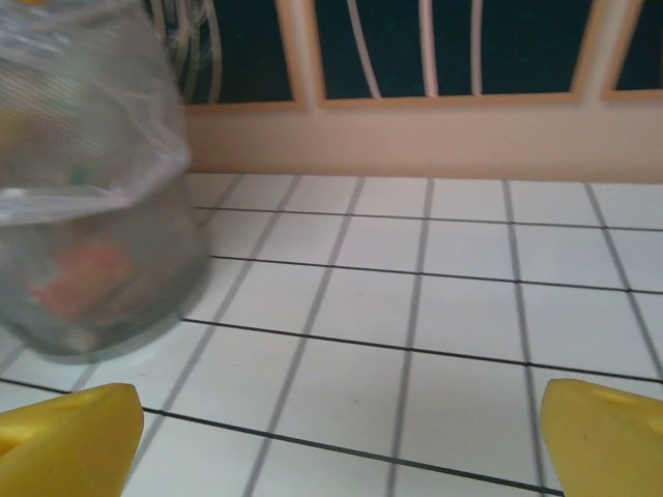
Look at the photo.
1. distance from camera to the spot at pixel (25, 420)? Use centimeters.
7.2 centimeters
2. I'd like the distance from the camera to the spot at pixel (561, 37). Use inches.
17.9 inches
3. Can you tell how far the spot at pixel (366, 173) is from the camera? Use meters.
0.617 meters
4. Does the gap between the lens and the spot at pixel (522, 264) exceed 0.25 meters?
yes
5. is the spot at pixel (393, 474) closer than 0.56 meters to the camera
yes
